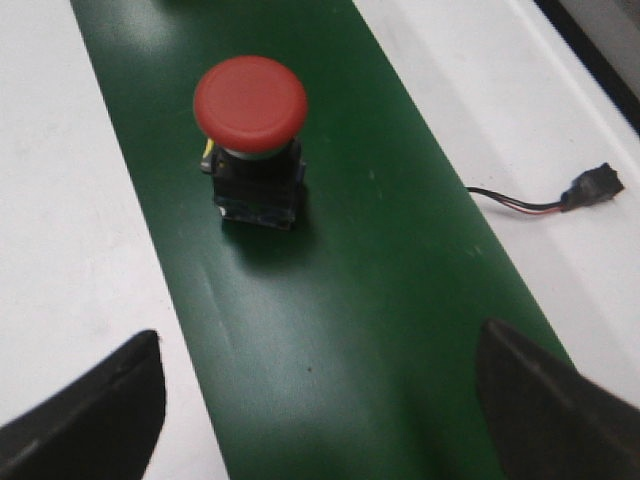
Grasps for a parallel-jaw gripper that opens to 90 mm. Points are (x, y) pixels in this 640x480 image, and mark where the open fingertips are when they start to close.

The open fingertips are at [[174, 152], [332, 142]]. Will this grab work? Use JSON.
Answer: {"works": true}

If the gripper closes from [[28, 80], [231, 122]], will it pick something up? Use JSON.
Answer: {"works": false, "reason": "finger_hits_object"}

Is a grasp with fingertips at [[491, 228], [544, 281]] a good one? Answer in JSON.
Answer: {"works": false, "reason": "misses"}

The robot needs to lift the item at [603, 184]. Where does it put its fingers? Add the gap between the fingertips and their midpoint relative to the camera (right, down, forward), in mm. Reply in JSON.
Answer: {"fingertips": [[564, 146], [606, 235]], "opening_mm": 66, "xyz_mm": [173, -26, 322]}

